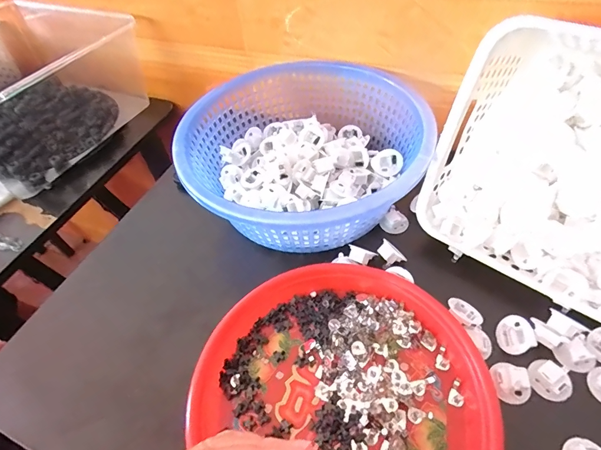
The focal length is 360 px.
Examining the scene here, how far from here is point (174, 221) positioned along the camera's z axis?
1.524ft

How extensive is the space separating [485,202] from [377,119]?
0.181 metres

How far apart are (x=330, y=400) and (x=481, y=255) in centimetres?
21.0

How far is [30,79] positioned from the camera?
1.385 ft

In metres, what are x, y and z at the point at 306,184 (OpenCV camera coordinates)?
(0.007, -0.048, 0.428)

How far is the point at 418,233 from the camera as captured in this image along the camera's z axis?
0.442 m

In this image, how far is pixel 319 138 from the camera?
467mm

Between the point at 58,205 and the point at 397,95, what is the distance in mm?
463

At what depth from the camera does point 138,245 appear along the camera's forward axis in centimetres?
43.7

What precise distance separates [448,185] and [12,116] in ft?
1.978

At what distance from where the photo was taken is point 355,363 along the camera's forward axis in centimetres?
32.1

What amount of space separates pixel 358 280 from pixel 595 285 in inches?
8.12

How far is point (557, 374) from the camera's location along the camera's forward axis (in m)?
0.300

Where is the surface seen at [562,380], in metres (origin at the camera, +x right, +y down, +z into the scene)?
(0.217, 0.129, 0.299)

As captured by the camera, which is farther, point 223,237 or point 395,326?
point 223,237

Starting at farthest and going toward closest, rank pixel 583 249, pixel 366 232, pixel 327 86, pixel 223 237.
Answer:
pixel 327 86, pixel 223 237, pixel 366 232, pixel 583 249

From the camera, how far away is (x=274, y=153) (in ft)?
1.520

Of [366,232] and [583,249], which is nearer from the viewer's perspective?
[583,249]

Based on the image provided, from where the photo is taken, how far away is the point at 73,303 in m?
0.395

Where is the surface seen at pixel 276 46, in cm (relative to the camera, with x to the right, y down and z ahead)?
(-3.4, -25.4, 51.6)

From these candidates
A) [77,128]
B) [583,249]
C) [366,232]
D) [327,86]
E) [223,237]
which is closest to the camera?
[583,249]

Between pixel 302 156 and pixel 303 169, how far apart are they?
21 mm

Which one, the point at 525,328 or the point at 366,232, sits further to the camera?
the point at 366,232
